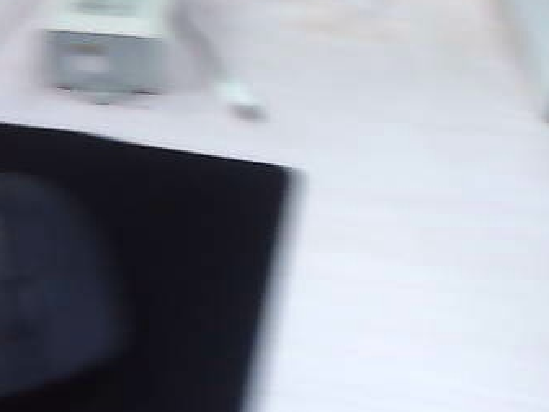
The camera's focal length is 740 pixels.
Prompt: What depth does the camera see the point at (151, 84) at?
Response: 38.1cm

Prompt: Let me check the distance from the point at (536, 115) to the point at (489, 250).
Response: 13.1cm

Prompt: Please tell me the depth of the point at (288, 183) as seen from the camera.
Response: 33.6cm

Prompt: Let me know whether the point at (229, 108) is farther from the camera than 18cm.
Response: yes

